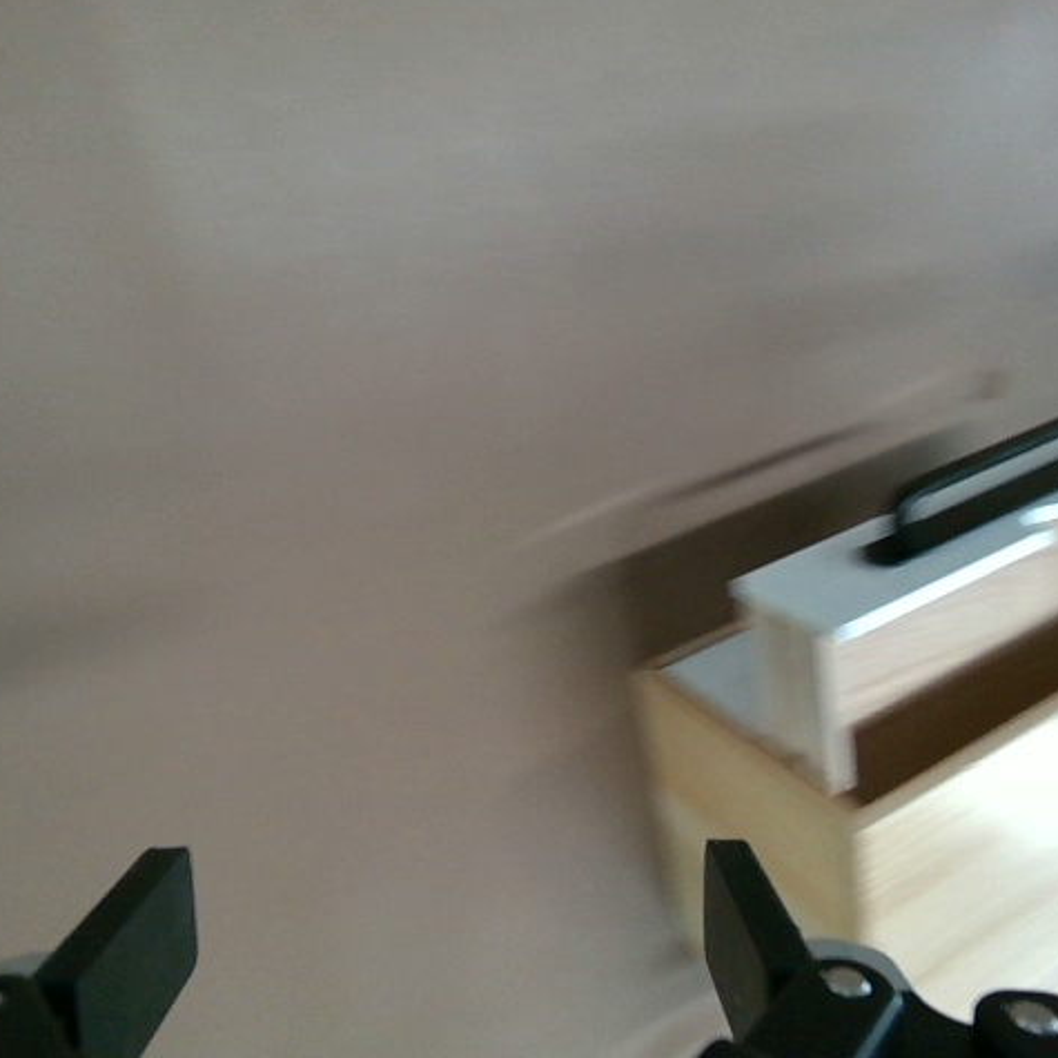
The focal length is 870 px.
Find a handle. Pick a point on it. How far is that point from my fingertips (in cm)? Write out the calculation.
Where the fingertips would meet: pixel (454, 859), depth ~ 16.4 cm
Handle: pixel (914, 535), depth ~ 45.3 cm
Forward = object depth - fingertip depth = 45.3 - 16.4 = 28.9 cm
Right of the fingertips ~ 22.4 cm
Down from the fingertips ~ -6.1 cm
Straight-line distance = sqrt(forward**2 + right**2 + down**2) = sqrt(28.9**2 + 22.4**2 + (-6.1)**2) = 37.1 cm
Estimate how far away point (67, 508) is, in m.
0.424
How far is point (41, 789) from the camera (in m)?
0.455
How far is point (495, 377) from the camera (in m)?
0.498
